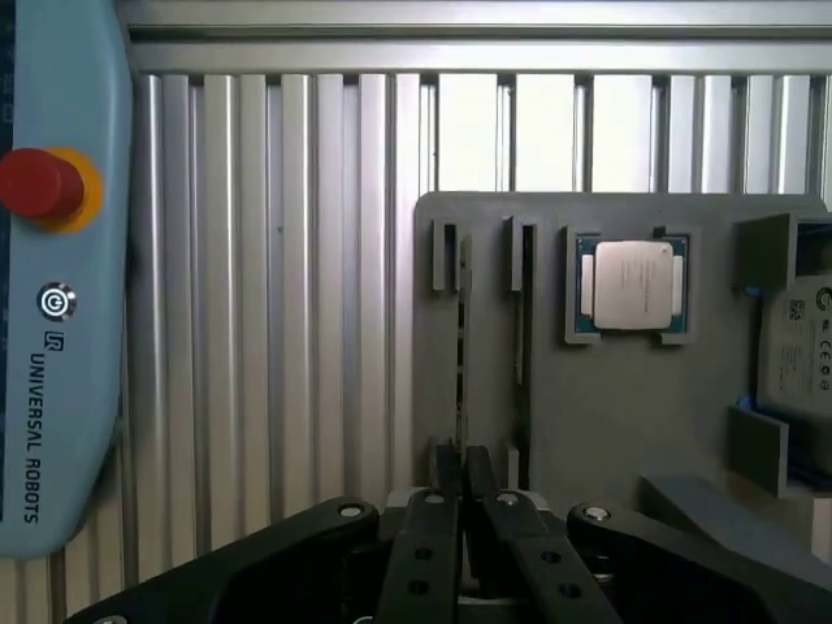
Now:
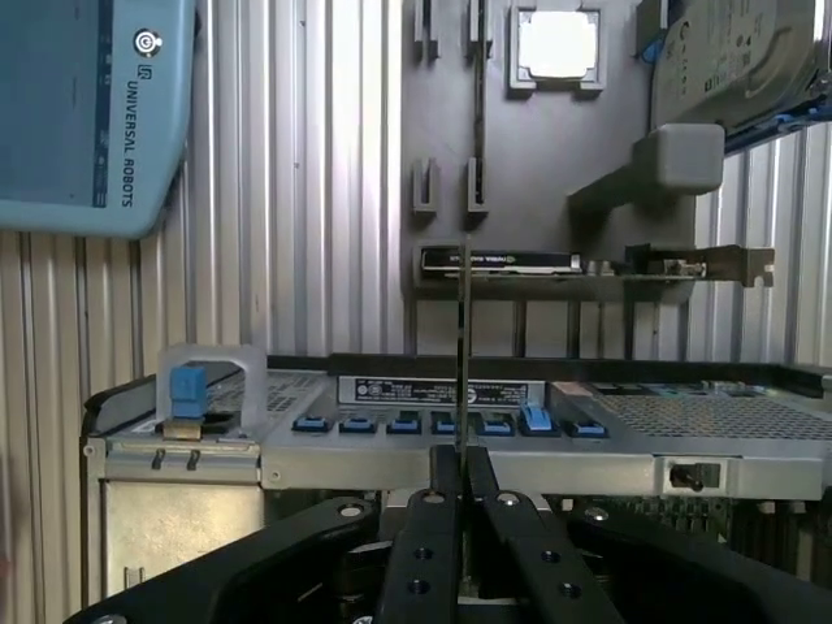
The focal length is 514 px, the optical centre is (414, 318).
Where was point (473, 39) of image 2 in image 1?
[515, 283]
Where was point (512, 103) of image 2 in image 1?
[566, 353]
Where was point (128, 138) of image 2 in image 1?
[31, 430]
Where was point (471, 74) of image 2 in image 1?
[509, 314]
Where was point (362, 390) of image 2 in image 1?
out of view
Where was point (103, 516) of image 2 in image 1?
out of view
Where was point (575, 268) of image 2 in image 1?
out of view
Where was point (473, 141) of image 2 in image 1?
[512, 404]
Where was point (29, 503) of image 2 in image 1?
out of view
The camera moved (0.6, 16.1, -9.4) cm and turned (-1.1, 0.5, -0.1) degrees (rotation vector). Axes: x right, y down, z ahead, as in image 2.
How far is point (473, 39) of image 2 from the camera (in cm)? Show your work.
Match in image 1: (515, 283)
Lens distortion: small
Without the rotation = (515, 283) rotated by (1.1, -0.5, 0.1) degrees = (511, 273)
Shift in y = 273 − 39 = 234 px
Pixels from centre = 273 − 318 = -45 px
Depth = (focal length × move down − pixels from centre × move ahead) ÷ shift = (514 × 16.1 − (-45) × (-9.4)) ÷ 234 = (8275.4 − 423) ÷ 234 = 7852.4 ÷ 234 = 33.6 cm
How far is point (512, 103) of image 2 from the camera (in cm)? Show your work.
Match in image 1: (566, 353)
Lens distortion: small
Without the rotation = (566, 353) rotated by (1.1, -0.5, 0.1) degrees = (561, 343)
Shift in y = 343 − 103 = 240 px
Pixels from centre = 343 − 318 = 25 px
Depth = (focal length × move down − pixels from centre × move ahead) ÷ shift = (514 × 16.1 − 25 × (-9.4)) ÷ 240 = (8275.4 − (-235)) ÷ 240 = 8510.4 ÷ 240 = 35.5 cm
